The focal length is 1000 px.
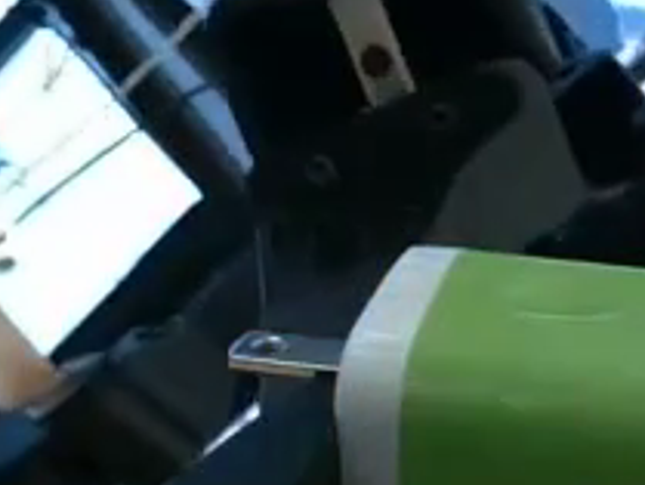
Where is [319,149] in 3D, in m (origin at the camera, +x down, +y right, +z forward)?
(-0.017, 0.000, 0.183)

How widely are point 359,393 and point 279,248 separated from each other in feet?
0.270

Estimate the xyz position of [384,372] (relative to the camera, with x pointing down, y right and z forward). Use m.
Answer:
(0.013, 0.006, 0.099)

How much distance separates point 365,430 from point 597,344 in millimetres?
25

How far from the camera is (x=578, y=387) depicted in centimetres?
9.3

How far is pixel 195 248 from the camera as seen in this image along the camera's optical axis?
1015mm

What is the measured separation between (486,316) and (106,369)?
48.4cm

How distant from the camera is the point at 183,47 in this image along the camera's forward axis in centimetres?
107.8

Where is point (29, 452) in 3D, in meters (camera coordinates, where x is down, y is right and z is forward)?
(0.123, -0.169, 0.606)

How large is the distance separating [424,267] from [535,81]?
71 mm

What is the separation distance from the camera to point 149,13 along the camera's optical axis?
109.5 cm

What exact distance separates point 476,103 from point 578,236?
4.4 cm

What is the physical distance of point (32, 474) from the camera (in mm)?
597

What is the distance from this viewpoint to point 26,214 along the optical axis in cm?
249.4

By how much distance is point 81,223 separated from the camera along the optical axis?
8.610 ft

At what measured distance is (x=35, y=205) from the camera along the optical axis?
2.535 m

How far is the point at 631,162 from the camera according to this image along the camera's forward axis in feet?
0.825

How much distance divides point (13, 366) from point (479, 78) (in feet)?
2.146
